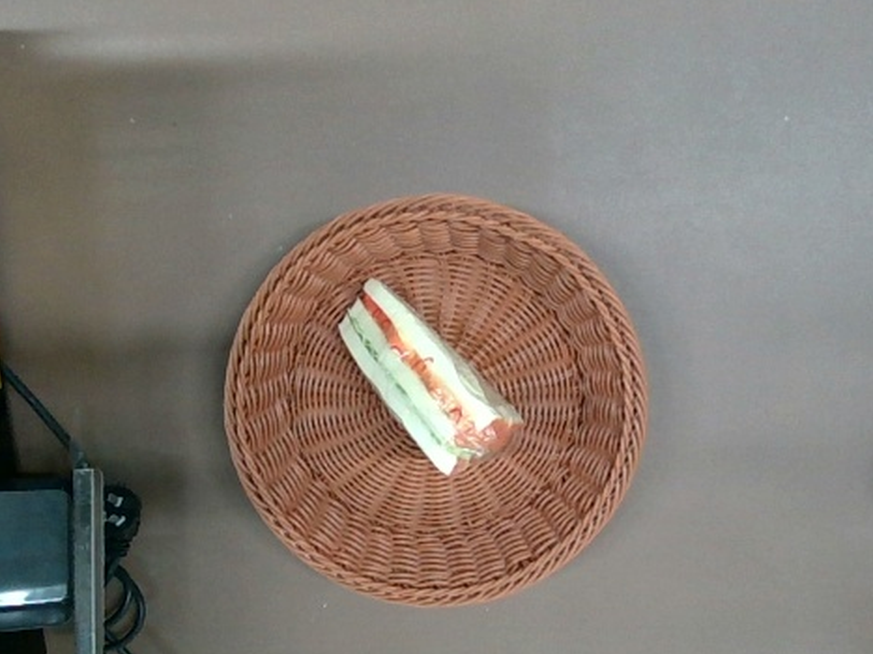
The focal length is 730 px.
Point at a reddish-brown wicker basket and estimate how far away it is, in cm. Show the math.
Location: (335, 475)
Endpoints: (227, 399), (645, 399)
Apparent size = 645 - 227 = 418 px
Physical size ~ 28.9 cm
Depth = focal length * physical size / apparent size = 730 * 28.9 / 418 = 50.5 cm
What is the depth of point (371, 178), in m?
0.521
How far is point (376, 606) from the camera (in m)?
0.601
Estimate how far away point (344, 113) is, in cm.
51.1
